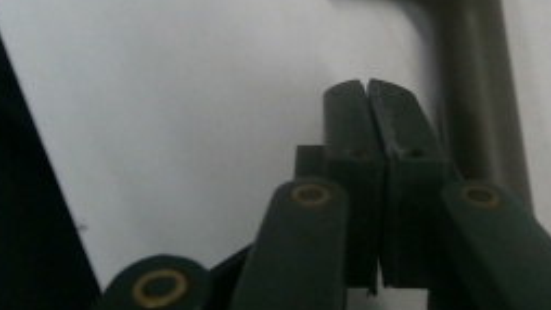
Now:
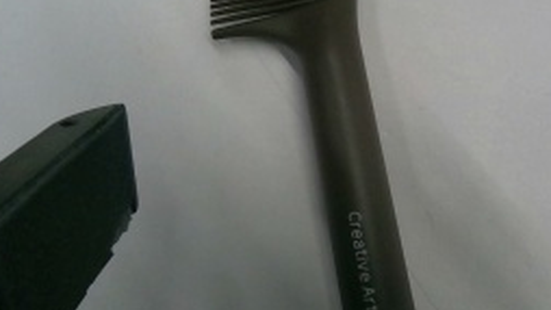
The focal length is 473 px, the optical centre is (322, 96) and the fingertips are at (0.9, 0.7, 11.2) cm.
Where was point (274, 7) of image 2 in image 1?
out of view
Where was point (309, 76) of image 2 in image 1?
[439, 37]
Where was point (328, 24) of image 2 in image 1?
out of view
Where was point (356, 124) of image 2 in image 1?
[496, 95]
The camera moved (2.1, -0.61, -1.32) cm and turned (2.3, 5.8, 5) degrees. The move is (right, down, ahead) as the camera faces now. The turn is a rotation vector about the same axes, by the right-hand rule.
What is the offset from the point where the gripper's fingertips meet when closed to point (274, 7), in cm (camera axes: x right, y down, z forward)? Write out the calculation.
Same point in image 1: out of view, so can't triangulate
Depth ≈ 14.9 cm
Right of the camera = (x − centre x) × depth / focal length = (274 − 322) × 14.9 / 473 = -1.5 cm
Down from the camera = (y − centre y) × depth / focal length = (7 − 96) × 14.9 / 473 = -2.8 cm
Offset = (right, down, depth) − fingertips = (-1.5, -2.8, 14.9) − (0.9, 0.7, 11.2) = (-2.4, -3.5, 3.7) cm
Between the fingers? no
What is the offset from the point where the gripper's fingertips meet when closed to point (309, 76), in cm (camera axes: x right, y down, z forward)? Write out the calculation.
Same point in image 1: (439, 37)
Lens distortion: small
Without the rotation = (439, 37) rotated by (-2.3, -5.8, -5) degrees = (384, 49)
Disparity in x = 384 − 309 = 75 px
Pixels from centre = 384 − 322 = 62 px
Depth = (focal length × move right − pixels from centre × move ahead) / disparity = (473 × 2.1 − 62 × (-1.32)) / 75 = (993.3 − (-81.84)) / 75 = 1075.14 / 75 = 14.3 cm
Right of the camera = (x − centre x) × depth / focal length = (309 − 322) × 14.3 / 473 = -0.4 cm
Down from the camera = (y − centre y) × depth / focal length = (76 − 96) × 14.3 / 473 = -0.6 cm
Offset = (right, down, depth) − fingertips = (-0.4, -0.6, 14.3) − (0.9, 0.7, 11.2) = (-1.3, -1.3, 3.1) cm
Between the fingers? no
